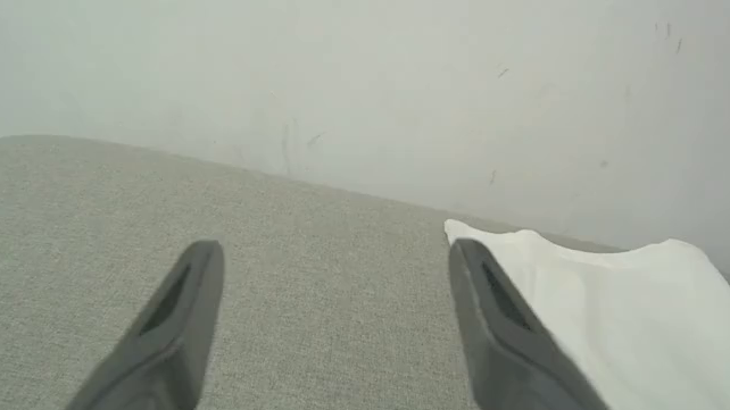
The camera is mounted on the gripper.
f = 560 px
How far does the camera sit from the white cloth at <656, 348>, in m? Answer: Around 0.392 metres
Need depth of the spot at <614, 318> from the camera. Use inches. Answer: Around 16.5 inches
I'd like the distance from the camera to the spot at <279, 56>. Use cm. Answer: Around 65.3 centimetres
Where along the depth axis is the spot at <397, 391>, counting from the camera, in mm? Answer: Around 312 millimetres
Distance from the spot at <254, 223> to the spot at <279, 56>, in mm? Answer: Around 278 millimetres
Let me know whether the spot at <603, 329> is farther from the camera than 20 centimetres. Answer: Yep
